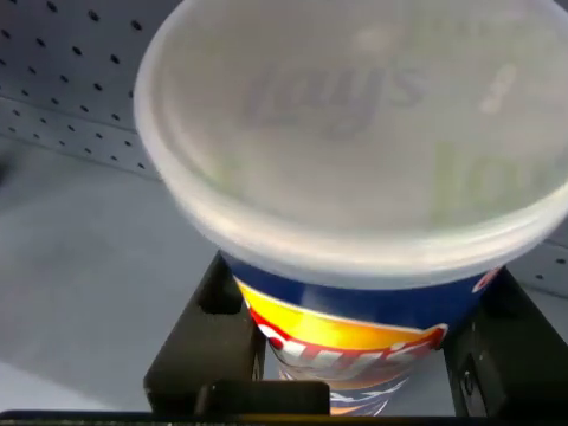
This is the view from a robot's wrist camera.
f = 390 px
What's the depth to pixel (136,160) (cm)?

30.5 cm

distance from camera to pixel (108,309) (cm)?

25.7 cm

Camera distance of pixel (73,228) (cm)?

29.4 cm

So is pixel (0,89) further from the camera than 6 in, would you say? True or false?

True

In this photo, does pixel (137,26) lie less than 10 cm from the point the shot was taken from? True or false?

False

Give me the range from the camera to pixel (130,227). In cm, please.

29.4 cm

